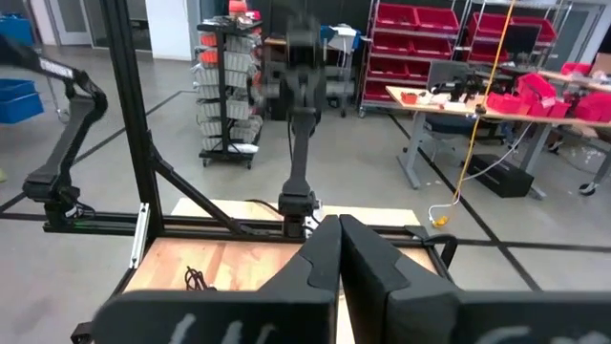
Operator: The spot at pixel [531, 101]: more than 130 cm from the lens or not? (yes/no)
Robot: yes
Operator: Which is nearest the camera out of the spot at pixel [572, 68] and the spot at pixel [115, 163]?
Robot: the spot at pixel [115, 163]
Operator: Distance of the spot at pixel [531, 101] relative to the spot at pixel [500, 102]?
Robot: 22 cm
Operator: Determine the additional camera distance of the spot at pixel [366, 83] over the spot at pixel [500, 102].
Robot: 179 cm
